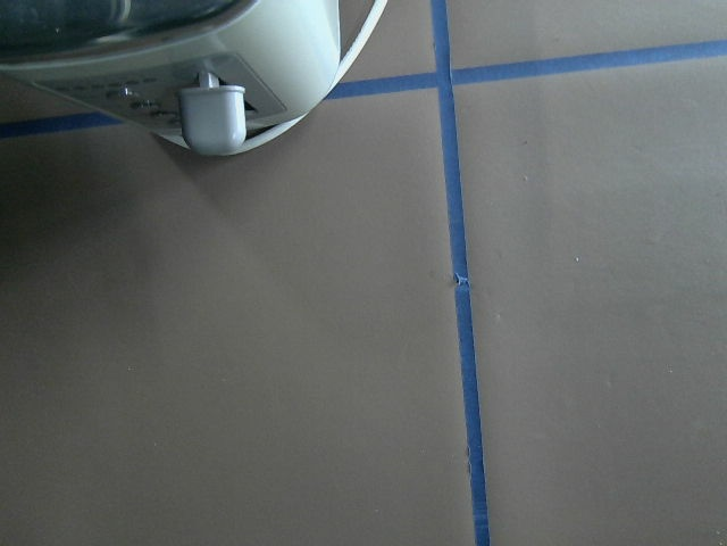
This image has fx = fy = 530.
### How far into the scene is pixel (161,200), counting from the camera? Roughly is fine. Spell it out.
thirty-five centimetres

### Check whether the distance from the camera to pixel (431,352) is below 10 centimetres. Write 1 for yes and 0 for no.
0

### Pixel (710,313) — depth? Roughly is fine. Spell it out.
thirty-four centimetres

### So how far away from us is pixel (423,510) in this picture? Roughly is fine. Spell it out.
thirty-six centimetres

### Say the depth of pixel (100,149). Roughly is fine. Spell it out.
thirty-five centimetres

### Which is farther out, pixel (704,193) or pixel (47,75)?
pixel (704,193)

